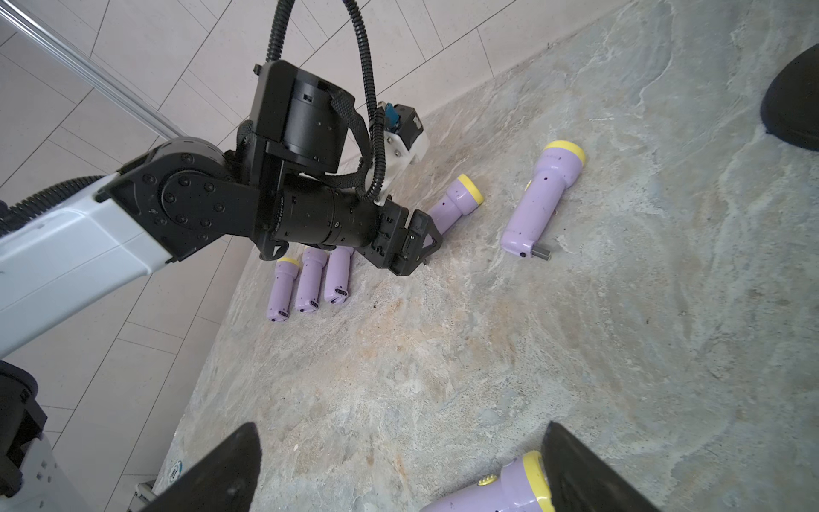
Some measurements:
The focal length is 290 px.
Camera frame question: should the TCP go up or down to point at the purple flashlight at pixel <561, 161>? Looks like up.
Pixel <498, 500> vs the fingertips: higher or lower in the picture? In the picture, pixel <498, 500> appears lower than the fingertips.
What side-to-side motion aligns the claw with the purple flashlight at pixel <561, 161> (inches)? Looks like 6.8 in to the right.
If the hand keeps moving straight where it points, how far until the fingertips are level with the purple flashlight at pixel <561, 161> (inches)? Something like 10.3 in.
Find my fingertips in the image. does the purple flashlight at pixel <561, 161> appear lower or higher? In the image, the purple flashlight at pixel <561, 161> appears higher than the fingertips.
